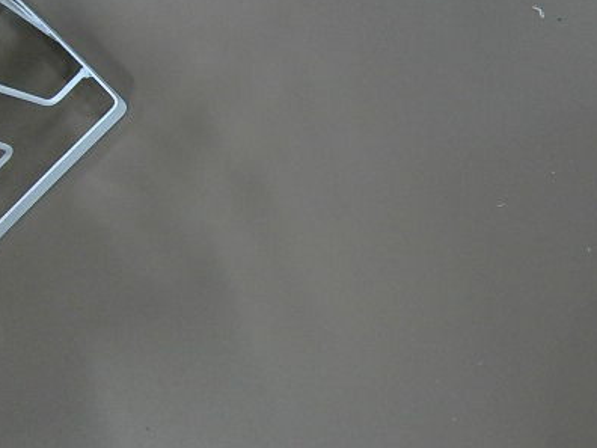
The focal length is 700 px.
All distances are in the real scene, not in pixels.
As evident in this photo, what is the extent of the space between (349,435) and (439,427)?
46 mm

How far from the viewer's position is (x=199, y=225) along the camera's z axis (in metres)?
0.37

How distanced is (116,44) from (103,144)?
55mm

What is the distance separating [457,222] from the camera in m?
0.36

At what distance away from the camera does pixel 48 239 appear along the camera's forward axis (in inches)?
14.98

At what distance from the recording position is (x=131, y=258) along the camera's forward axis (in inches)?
14.81

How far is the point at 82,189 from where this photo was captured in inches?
14.97

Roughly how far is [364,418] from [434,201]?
116 millimetres

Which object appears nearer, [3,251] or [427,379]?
[427,379]

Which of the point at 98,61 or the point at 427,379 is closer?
the point at 427,379

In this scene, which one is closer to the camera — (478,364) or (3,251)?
(478,364)

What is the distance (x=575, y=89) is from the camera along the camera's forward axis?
358mm

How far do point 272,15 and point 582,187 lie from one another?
0.615 feet

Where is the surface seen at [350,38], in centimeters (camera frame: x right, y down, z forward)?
(2.8, -10.0, 37.0)

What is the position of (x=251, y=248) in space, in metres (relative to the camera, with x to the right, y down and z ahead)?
(-0.025, 0.012, 0.371)

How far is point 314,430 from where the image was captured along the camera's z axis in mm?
364

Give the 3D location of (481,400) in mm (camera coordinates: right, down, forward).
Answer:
(92, 89, 357)

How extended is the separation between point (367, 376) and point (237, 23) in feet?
0.65

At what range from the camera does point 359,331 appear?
0.36m

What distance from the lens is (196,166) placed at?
0.38 m

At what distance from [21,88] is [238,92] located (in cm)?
11.9
